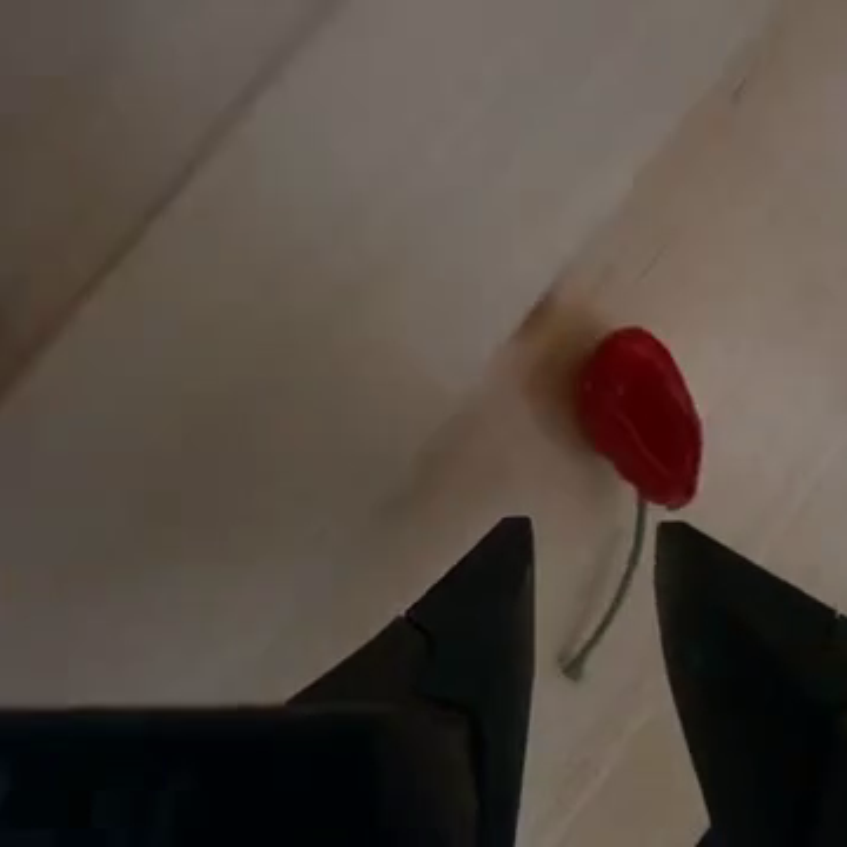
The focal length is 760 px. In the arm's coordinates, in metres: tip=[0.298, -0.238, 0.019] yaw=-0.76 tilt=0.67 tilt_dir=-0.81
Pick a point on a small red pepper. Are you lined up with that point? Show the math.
Small red pepper: pixel (643, 427)
Going straight down, the gripper lands at: (496, 503)
Gap right in the picture ≈ 0.022 m
Gap up in the picture ≈ 0.011 m
Picture right, in the arm's axes = (cos(yaw), sin(yaw)) = (cos(-0.76), sin(-0.76)) = (0.725, -0.689)
Picture up, in the arm's axes = (-sin(yaw), cos(yaw)) = (0.689, 0.725)
Move = gap right × picture right + gap up × picture up = 0.022 × (0.725, -0.689) + 0.011 × (0.689, 0.725) = (0.024, -0.007) m
Goal = tip + move = (0.298, -0.238) + (0.024, -0.007) = (0.322, -0.245) m
Length of the move = √(0.024² + (-0.007)²) = 0.025 m
Lined up (within 0.02 m)? 0.025 ≥ 0.02, so no
